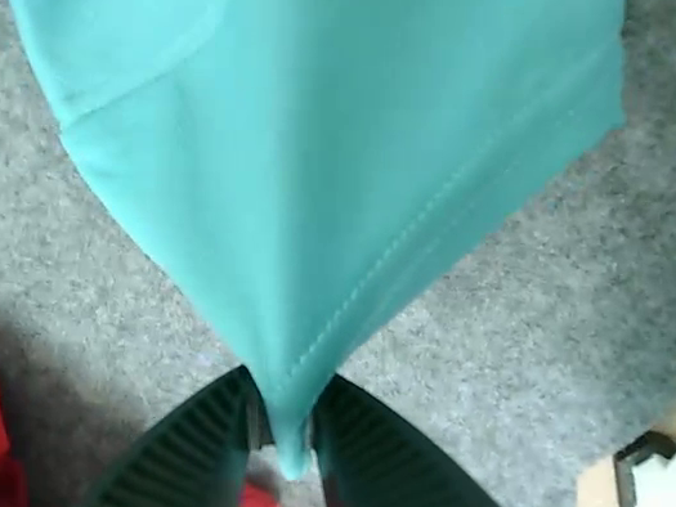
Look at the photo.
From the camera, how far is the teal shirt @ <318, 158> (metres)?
0.143 metres

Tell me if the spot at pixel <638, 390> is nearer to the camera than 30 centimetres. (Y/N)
Y

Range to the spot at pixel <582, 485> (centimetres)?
19.6 centimetres

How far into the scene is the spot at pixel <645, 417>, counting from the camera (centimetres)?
18.7 centimetres

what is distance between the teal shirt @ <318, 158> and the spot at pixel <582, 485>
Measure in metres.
0.144 metres

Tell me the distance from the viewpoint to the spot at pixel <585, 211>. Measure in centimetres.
17.5 centimetres

